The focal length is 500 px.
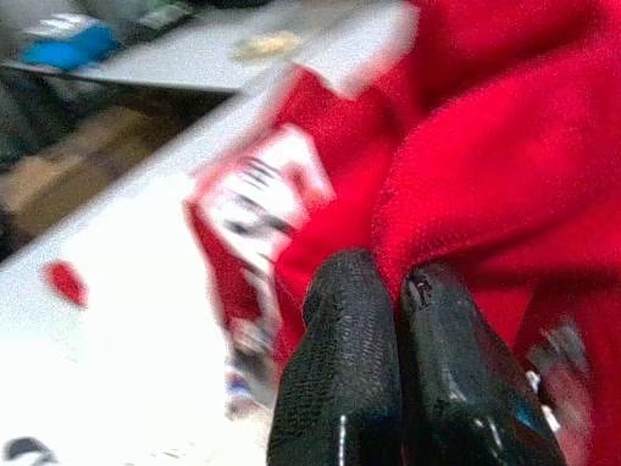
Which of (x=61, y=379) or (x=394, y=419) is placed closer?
(x=394, y=419)

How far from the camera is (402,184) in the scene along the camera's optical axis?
97 mm

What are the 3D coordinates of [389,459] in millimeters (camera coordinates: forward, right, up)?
(59, 10, -27)

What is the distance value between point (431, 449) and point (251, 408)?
0.828 feet

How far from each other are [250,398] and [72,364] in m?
0.18

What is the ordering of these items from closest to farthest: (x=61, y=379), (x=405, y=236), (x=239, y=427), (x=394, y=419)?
(x=394, y=419) < (x=405, y=236) < (x=239, y=427) < (x=61, y=379)

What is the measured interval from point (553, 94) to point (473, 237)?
3.9 centimetres

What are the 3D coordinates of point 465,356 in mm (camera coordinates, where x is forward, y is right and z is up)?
(62, 20, -16)

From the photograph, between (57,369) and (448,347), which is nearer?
(448,347)

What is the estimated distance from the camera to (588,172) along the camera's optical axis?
0.323 ft

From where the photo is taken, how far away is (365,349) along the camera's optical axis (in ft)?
0.21

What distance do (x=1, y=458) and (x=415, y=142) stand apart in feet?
1.18

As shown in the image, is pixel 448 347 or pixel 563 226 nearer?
pixel 448 347

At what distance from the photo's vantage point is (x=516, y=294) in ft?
0.34

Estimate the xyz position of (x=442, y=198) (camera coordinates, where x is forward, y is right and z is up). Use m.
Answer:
(0.093, 0.025, 0.007)

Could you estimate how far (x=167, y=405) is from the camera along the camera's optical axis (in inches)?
12.68

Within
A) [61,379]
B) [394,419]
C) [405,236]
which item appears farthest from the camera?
[61,379]

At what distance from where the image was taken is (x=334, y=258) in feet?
0.27

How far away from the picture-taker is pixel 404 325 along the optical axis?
7.4cm

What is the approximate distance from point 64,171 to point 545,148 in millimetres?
1211

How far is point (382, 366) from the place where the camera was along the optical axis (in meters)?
0.06

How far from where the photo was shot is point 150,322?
39.9 cm

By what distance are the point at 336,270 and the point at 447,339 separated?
0.86 inches
